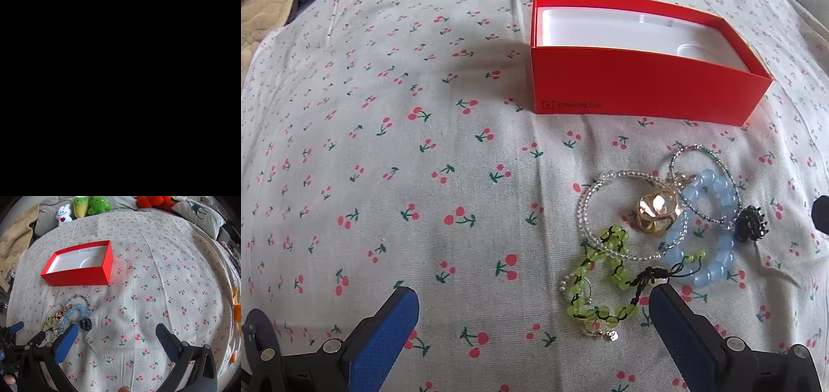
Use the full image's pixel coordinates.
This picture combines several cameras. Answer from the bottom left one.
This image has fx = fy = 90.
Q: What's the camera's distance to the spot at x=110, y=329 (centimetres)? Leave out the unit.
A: 16
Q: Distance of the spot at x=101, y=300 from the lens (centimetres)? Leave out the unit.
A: 18
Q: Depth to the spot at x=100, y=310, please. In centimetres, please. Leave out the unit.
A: 18
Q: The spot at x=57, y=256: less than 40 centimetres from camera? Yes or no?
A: Yes.
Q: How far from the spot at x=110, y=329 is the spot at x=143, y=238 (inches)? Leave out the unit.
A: 12
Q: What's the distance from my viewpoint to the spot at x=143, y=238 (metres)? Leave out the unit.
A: 0.26
